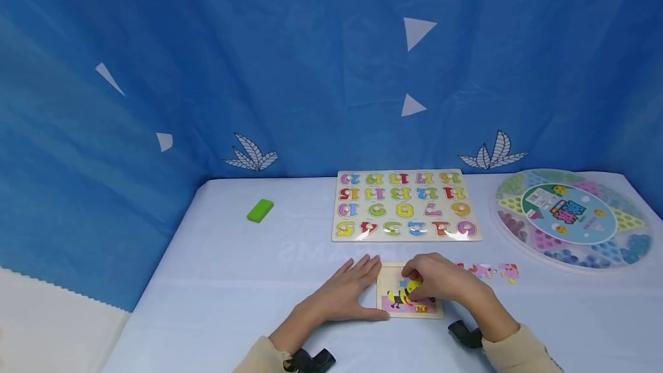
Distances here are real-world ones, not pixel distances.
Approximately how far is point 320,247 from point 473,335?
0.310 metres

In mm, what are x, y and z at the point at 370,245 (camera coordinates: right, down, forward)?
(78, 129, 579)

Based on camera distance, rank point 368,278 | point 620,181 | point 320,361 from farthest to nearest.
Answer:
point 620,181
point 368,278
point 320,361

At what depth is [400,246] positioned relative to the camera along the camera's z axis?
22.49 inches

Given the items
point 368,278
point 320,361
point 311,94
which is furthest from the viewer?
point 311,94

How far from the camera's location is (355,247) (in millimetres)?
581

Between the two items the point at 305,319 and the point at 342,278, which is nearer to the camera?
the point at 305,319

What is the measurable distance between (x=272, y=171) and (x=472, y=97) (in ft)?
1.587

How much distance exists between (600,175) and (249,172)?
0.823m

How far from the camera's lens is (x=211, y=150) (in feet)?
2.379

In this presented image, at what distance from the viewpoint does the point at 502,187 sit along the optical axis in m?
0.636

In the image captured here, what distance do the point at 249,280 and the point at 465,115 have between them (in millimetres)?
554

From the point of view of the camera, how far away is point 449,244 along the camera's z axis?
57.1cm

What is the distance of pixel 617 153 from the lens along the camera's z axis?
0.608 m

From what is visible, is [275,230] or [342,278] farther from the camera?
[275,230]

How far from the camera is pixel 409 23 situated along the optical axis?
0.471 m

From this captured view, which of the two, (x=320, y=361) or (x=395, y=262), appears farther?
(x=395, y=262)

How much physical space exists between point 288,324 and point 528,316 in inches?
14.86

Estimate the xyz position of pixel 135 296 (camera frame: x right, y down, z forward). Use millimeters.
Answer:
(-354, 222, 548)

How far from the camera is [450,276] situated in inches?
16.07

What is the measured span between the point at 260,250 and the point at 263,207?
11.6cm

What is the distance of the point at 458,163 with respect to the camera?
27.37 inches

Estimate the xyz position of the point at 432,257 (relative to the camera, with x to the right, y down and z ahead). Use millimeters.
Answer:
(160, 124, 458)
